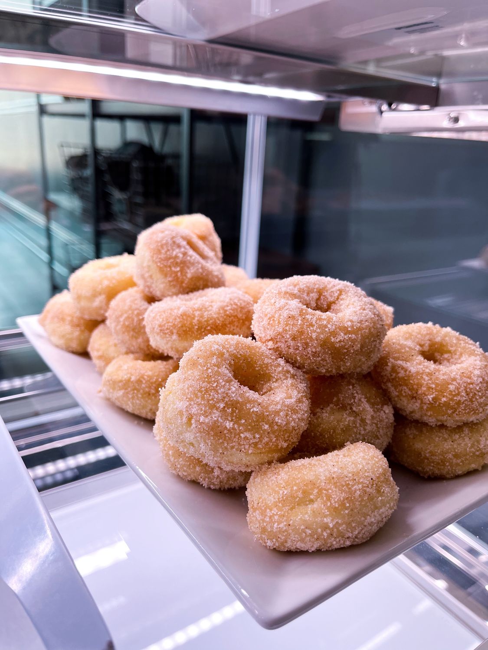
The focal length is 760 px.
Question: Check whether the width of the mini donut seen at (234, 404) is under 5.3 in. Answer yes or no.
Answer: Yes

Question: Planning a pinch grasp on the stainless steel trim seen at (252, 193): how wide is it (inches)? Leave out the unit.
Answer: 0.7

Question: hey which is further back, the stainless steel trim seen at (252, 193) or the mini donut seen at (234, 404)
Answer: stainless steel trim

